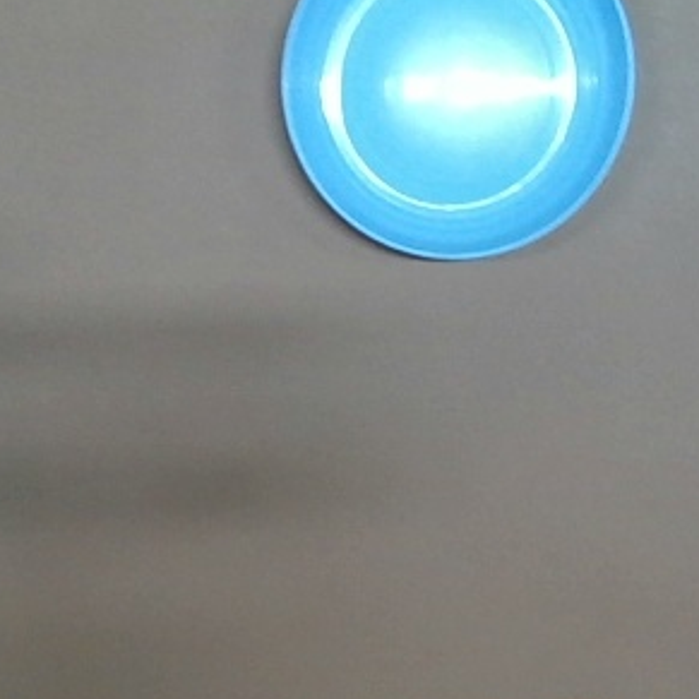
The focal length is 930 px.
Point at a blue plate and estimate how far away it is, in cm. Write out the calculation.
Location: (459, 49)
Edge pixels: (282, 76), (632, 76)
Apparent size = 632 - 282 = 350 px
Actual size ≈ 19.8 cm
Depth = focal length · actual size / apparent size = 930 · 19.8 / 350 = 52.6 cm
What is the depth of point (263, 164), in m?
0.55
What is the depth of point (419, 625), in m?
0.62
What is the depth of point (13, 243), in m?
0.57
